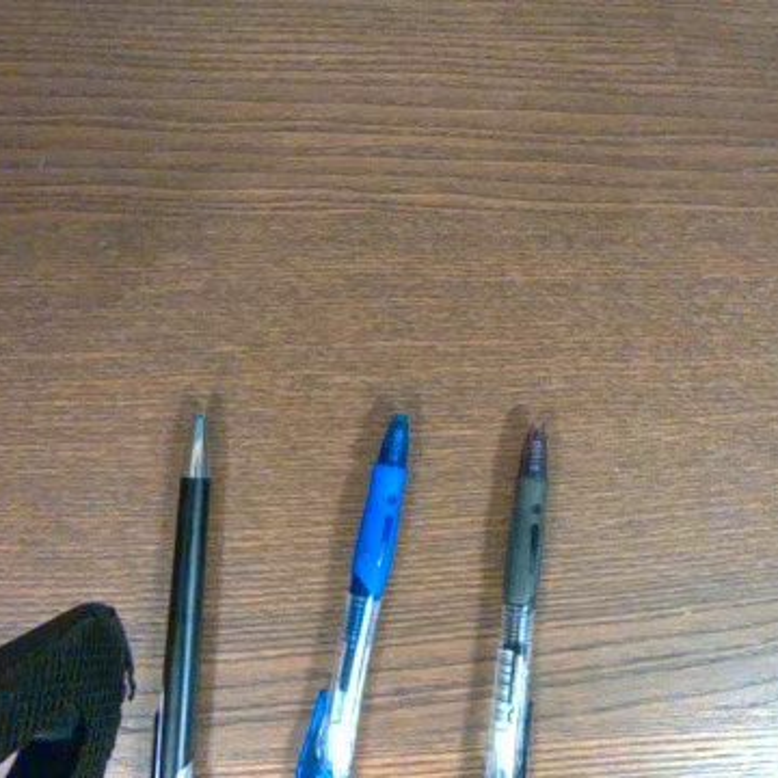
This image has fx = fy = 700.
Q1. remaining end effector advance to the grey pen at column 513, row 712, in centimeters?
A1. 8.3 cm

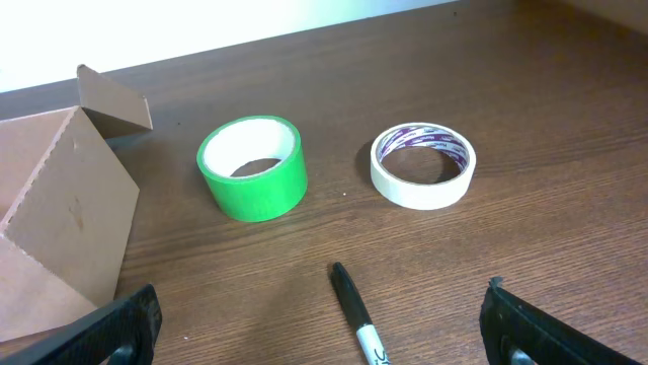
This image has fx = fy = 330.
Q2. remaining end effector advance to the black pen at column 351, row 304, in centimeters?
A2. 9.1 cm

